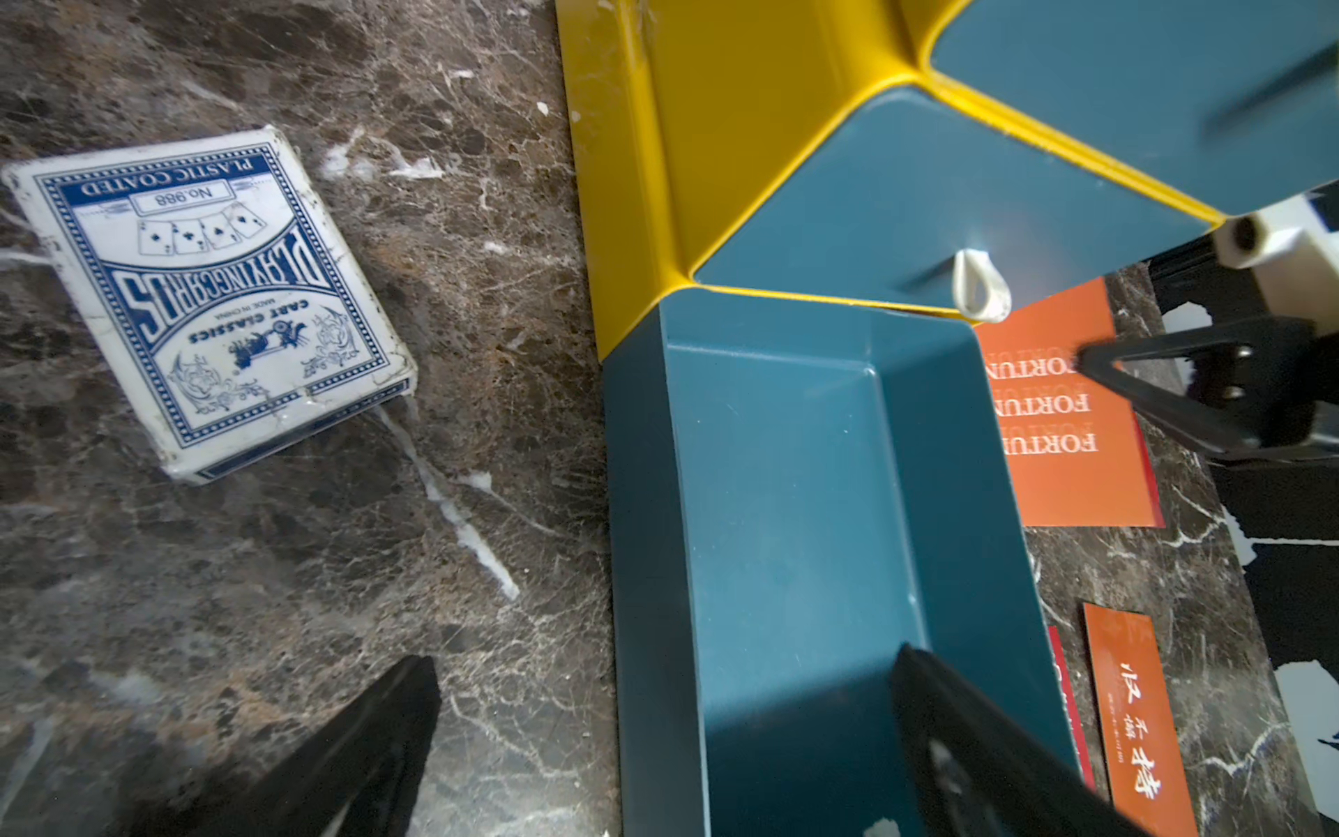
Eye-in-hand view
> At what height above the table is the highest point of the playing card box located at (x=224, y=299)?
Approximately 2.0 centimeters.
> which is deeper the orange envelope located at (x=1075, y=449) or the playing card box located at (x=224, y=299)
The orange envelope.
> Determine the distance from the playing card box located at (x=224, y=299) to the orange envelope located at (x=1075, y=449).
Approximately 39.3 centimeters.
